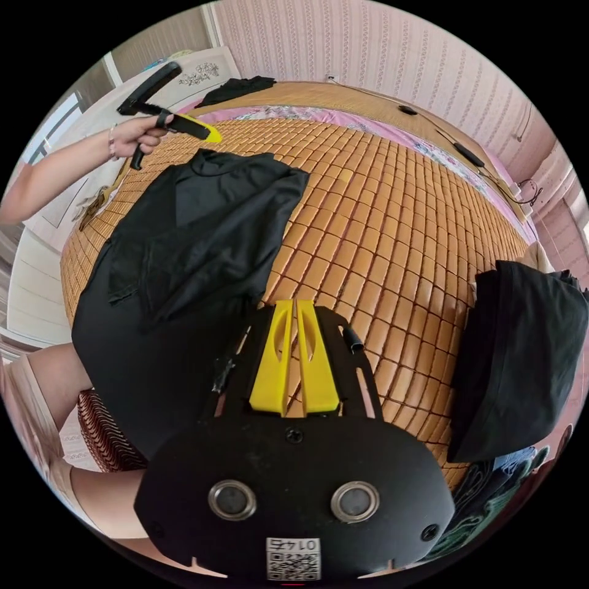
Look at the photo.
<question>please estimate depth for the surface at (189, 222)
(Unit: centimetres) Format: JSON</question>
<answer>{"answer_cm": 27.0}</answer>
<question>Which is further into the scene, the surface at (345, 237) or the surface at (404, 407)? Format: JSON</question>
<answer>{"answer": "surface at (345, 237)"}</answer>
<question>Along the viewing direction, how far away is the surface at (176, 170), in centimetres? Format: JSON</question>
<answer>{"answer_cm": 30.8}</answer>
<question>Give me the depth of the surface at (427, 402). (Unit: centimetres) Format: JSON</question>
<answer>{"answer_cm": 16.7}</answer>
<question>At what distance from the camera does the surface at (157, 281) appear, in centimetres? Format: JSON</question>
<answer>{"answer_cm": 23.8}</answer>
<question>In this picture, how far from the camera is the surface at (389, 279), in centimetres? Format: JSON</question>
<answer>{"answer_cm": 21.6}</answer>
